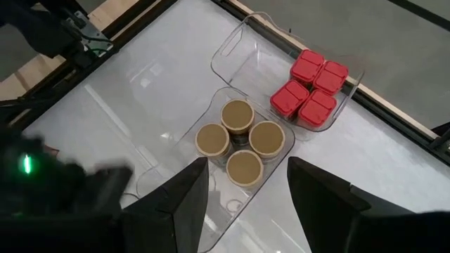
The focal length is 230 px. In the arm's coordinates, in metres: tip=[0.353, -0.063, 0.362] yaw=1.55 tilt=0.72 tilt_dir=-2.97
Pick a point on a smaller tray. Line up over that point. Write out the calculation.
Smaller tray: pixel (230, 197)
Where the gripper would land: (263, 198)
Gap right in the picture ~ -0.065 m
Gap up in the picture ~ 0.002 m
Picture right, in the arm's axes = (cos(yaw), sin(yaw)) = (cos(1.55), sin(1.55)) = (0.021, 1.000)
Picture up, in the arm's axes = (-sin(yaw), cos(yaw)) = (-1.000, 0.021)
Move = gap right * picture right + gap up * picture up = -0.065 * (0.021, 1.000) + 0.002 * (-1.000, 0.021) = (-0.003, -0.065) m
New position = tip + move = (0.353, -0.063) + (-0.003, -0.065) = (0.350, -0.128) m
Length of the move = sqrt((-0.003)**2 + (-0.065)**2) = 0.065 m
Lined up to begin with (within 0.02 m)? 0.065 >= 0.02, so no
